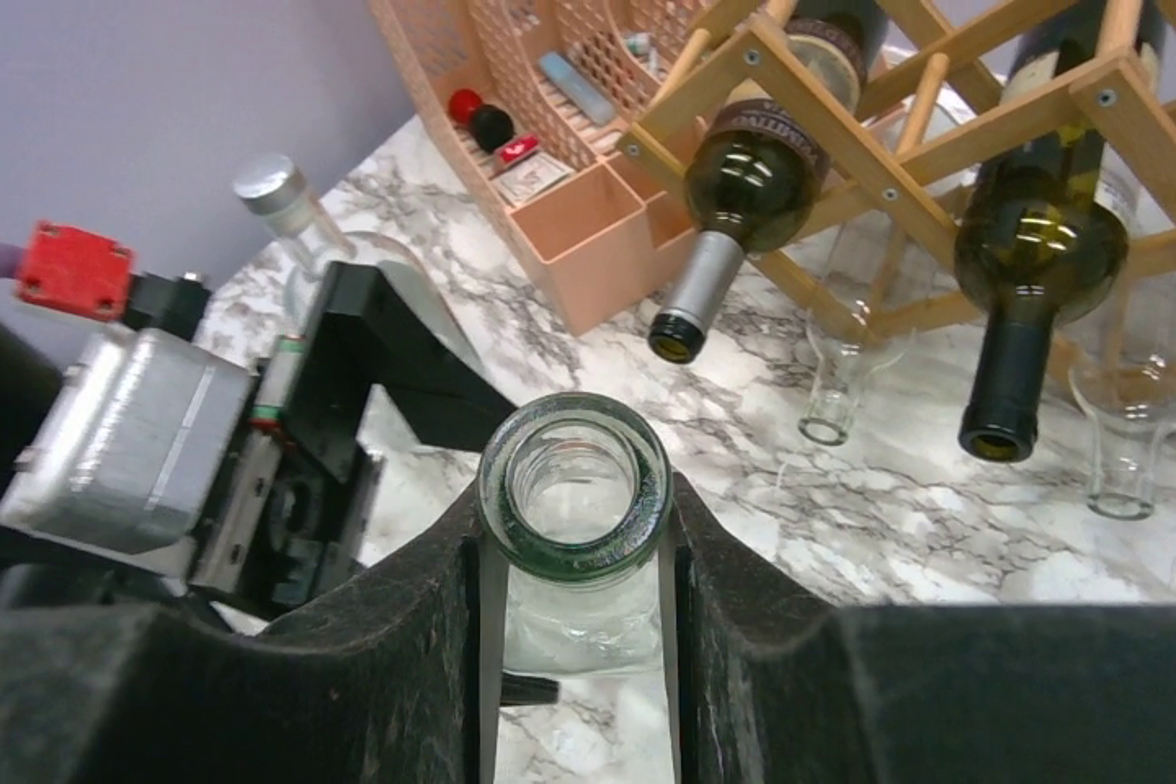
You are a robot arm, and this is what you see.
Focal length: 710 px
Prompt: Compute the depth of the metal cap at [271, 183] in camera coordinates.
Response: 0.350 m.

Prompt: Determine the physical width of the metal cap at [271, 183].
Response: 0.031 m.

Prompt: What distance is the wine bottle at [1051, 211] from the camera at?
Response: 0.322 m.

